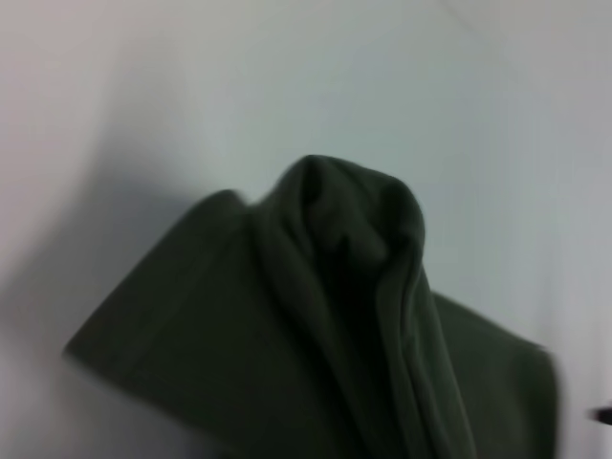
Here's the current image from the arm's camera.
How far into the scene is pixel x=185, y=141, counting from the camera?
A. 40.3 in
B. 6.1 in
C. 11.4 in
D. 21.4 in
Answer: C.
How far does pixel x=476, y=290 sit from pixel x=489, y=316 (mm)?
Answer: 31 mm.
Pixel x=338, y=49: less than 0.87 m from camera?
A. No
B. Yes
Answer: B.
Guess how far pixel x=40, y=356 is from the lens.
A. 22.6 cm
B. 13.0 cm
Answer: A.
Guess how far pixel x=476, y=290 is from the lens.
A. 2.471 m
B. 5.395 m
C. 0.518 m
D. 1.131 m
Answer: C.
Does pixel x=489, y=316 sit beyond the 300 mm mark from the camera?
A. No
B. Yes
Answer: B.
